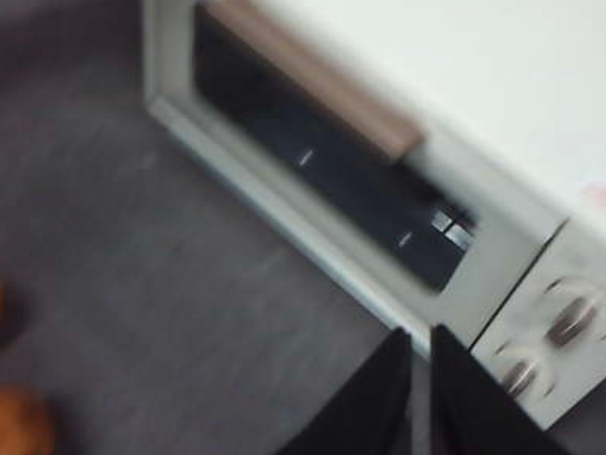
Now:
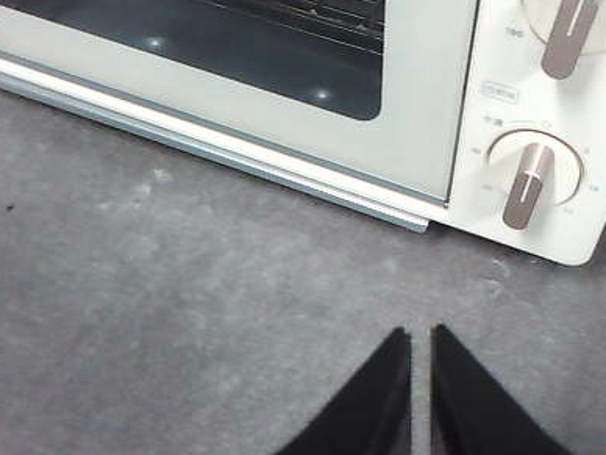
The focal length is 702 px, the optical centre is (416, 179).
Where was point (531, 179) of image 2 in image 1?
[521, 380]
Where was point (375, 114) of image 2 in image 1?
[435, 296]
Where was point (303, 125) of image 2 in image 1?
[388, 274]
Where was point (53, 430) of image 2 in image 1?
[170, 418]
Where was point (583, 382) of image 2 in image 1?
out of view
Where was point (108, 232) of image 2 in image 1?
[235, 287]
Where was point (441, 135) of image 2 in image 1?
[473, 324]
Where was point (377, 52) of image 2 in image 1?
[452, 255]
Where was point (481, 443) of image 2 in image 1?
on the gripper
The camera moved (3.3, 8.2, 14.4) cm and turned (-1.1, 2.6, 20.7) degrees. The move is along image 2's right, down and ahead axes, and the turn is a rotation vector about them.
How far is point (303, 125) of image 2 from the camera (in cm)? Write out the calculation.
In image 1: (388, 274)
Lens distortion: small
Without the rotation = (388, 274) rotated by (1.1, -2.6, -20.7) degrees = (390, 270)
Parallax in y = 270 - 125 = 145 px
Pixels from centre = 270 - 179 = 91 px
Depth = (focal length · move down - pixels from centre · move ahead) / parallax = (702 · 8.2 - 91 · 14.4) / 145 = (5756.4 - 1310.4) / 145 = 4446 / 145 = 30.7 cm
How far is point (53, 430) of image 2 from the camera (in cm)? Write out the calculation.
In image 1: (170, 418)
Lens distortion: small
Without the rotation = (170, 418) rotated by (1.1, -2.6, -20.7) degrees = (236, 484)
Parallax in x = 236 - 53 = 183 px
Pixels from centre = 236 - 416 = -180 px
Depth = (focal length · move right - pixels from centre · move ahead) / parallax = (702 · 3.3 - (-180) · 14.4) / 183 = (2316.6 - (-2592)) / 183 = 4908.6 / 183 = 26.8 cm
